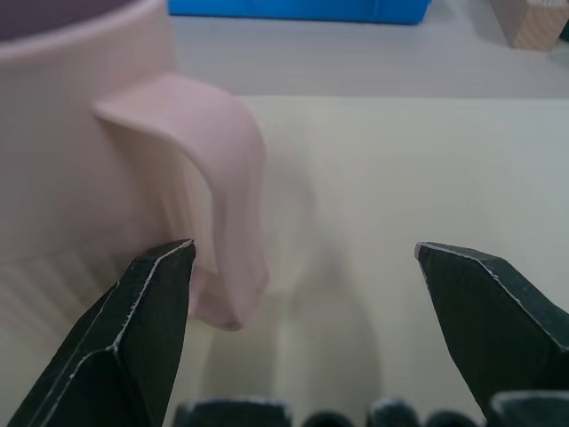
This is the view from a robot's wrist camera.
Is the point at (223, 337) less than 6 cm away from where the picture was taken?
no
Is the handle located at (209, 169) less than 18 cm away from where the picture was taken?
yes
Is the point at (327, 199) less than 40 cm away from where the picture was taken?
yes
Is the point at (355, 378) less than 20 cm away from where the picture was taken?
yes
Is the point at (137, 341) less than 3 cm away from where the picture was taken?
no
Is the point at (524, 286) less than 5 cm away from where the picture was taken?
no
